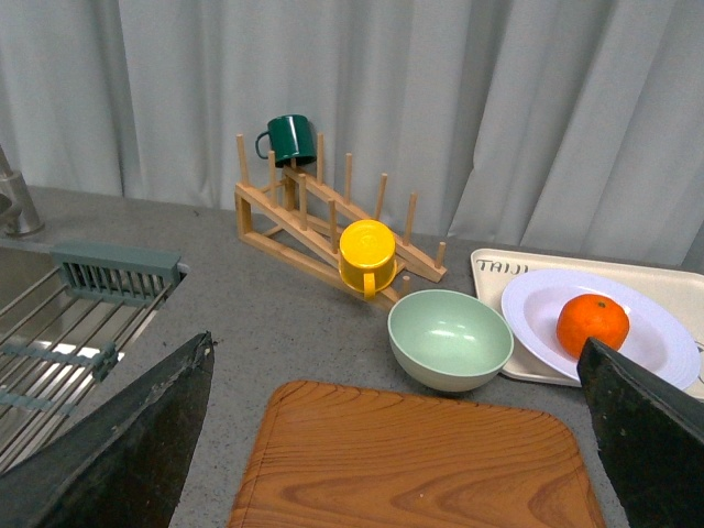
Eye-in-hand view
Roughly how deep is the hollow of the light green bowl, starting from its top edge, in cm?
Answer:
4.8
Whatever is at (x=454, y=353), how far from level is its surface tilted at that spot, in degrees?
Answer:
10
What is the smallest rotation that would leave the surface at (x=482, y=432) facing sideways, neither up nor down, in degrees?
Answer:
89
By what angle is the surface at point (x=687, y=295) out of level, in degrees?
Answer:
1
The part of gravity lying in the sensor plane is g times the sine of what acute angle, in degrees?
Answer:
57
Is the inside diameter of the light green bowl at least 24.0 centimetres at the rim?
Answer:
no
